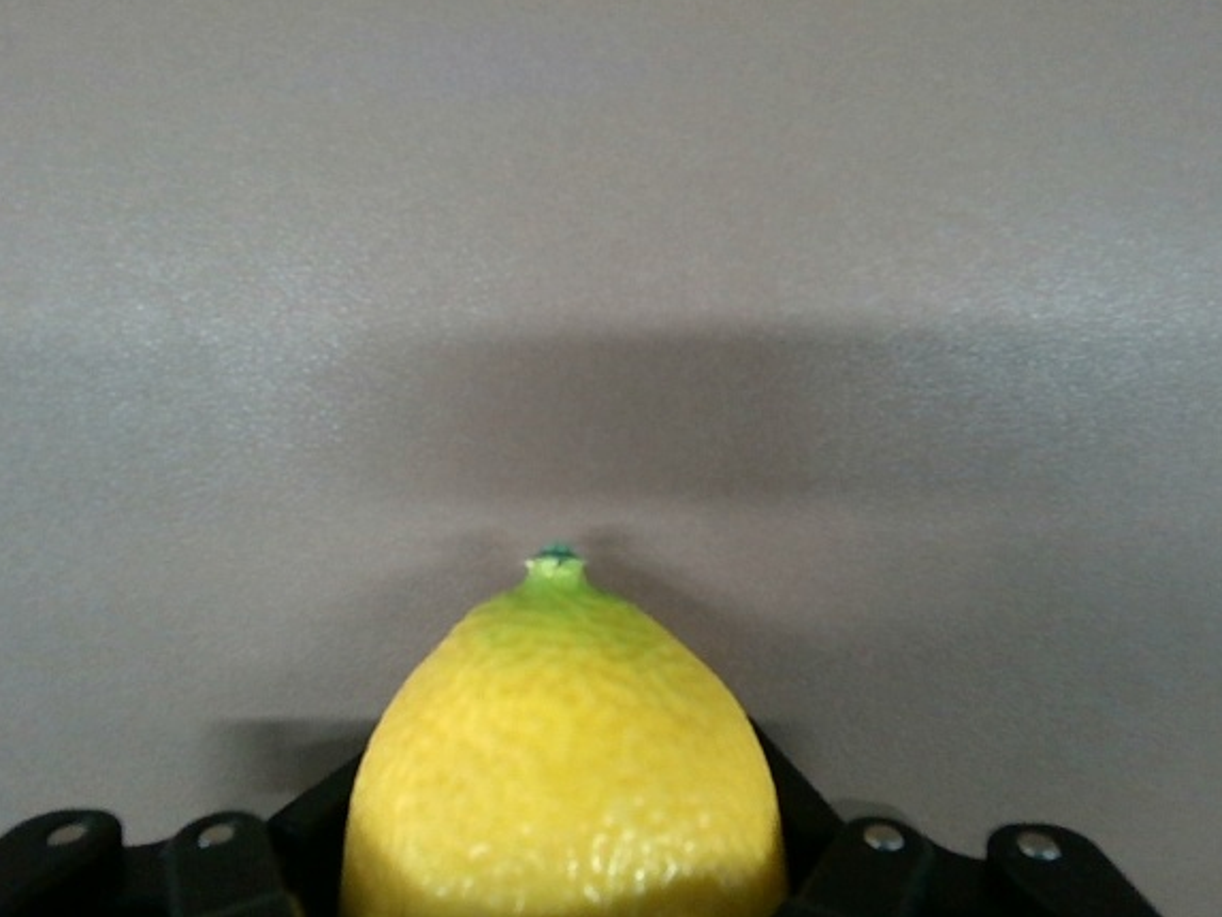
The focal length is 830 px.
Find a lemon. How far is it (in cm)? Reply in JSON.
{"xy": [564, 794], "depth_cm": 9.5}
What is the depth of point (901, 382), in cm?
14.6
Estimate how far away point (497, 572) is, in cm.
14.3
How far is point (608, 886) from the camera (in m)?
0.092
